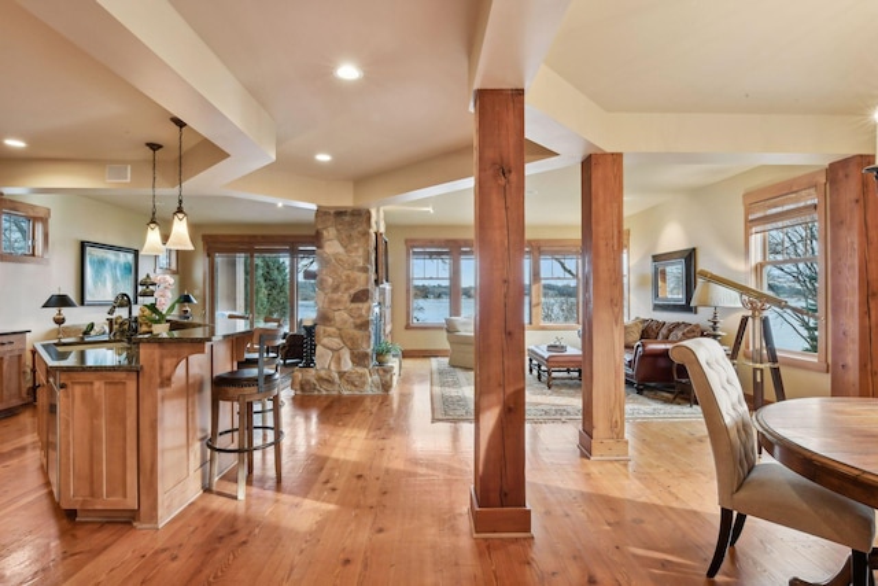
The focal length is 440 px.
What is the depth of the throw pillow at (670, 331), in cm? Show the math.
Edges: (657, 338), (684, 323)
Real size ≈ 41.8 cm
Apparent size = √((684 − 657)² + (338 − 323)²) = 31 px
Depth = focal length × real size ÷ apparent size = 440 × 41.8 ÷ 31 = 593.3 cm
